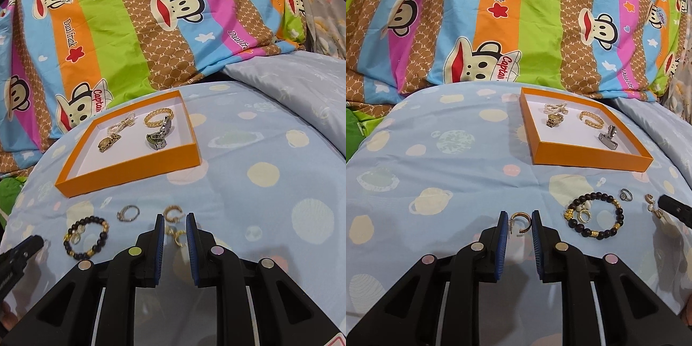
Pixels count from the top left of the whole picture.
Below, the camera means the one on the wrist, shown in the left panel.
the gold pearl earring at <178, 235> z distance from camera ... 5.4 in.
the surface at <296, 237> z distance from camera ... 3.9 in.
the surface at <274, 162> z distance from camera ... 6.2 in.
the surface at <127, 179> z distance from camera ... 7.7 in.
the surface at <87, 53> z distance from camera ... 15.4 in.
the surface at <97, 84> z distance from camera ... 16.7 in.
